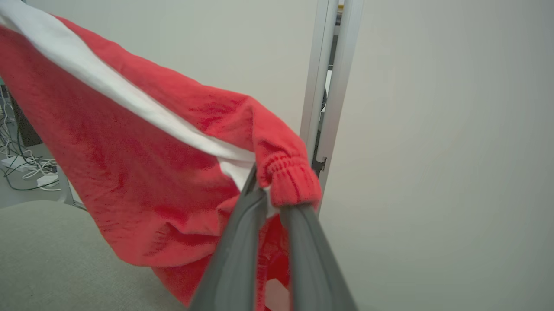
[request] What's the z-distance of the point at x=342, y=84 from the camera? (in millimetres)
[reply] ~414 mm
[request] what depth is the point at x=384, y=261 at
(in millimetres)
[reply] ~473 mm
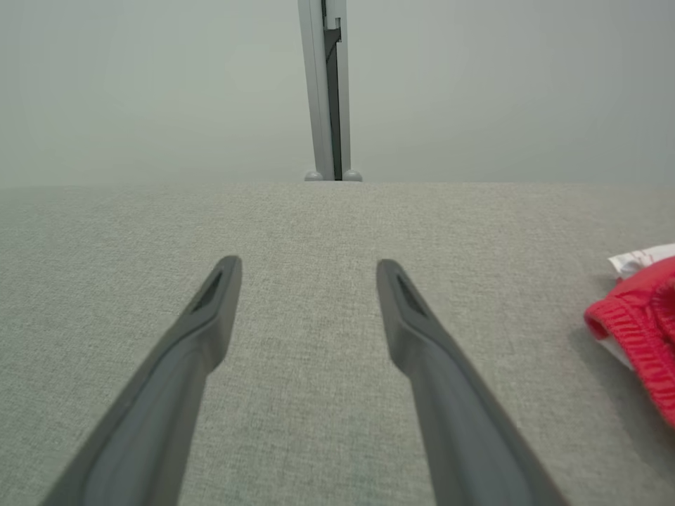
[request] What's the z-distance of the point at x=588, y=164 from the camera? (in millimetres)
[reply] ~613 mm
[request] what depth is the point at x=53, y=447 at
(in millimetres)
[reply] ~152 mm
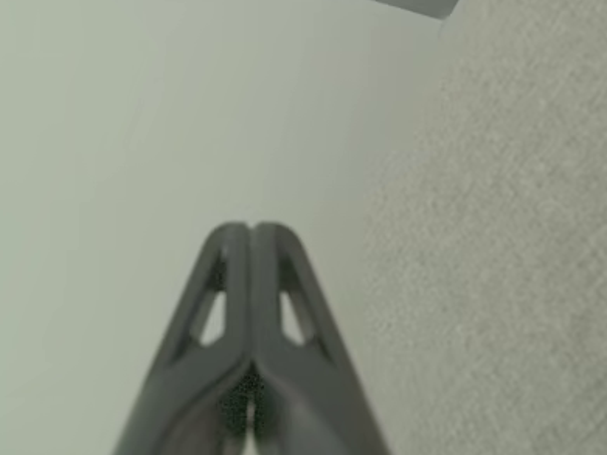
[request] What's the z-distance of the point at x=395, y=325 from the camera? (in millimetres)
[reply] ~332 mm
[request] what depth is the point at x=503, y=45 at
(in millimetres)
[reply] ~304 mm
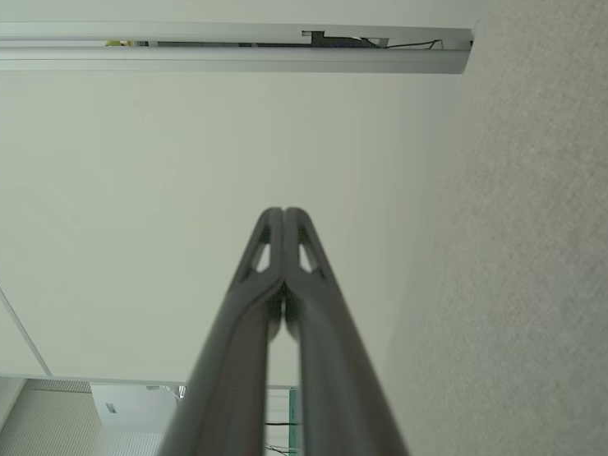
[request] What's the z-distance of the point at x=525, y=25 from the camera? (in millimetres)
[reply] ~236 mm
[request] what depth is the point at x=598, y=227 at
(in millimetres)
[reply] ~177 mm
